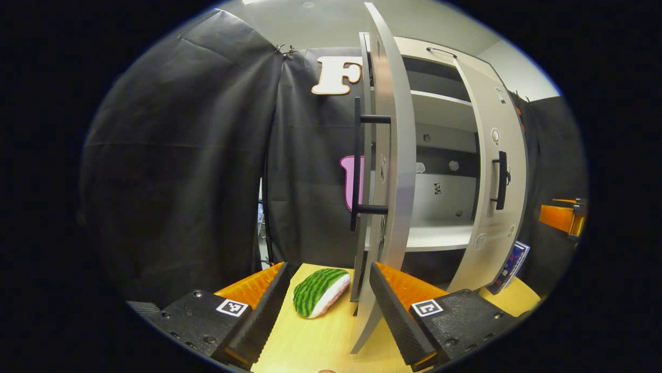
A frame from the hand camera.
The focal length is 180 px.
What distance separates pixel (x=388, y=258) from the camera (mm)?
126 mm.
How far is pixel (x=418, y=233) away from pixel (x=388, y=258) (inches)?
15.3 in.
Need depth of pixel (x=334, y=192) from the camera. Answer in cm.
76.5 cm.
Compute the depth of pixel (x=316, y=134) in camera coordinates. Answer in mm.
755 mm.
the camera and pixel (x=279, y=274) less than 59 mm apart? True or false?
False.
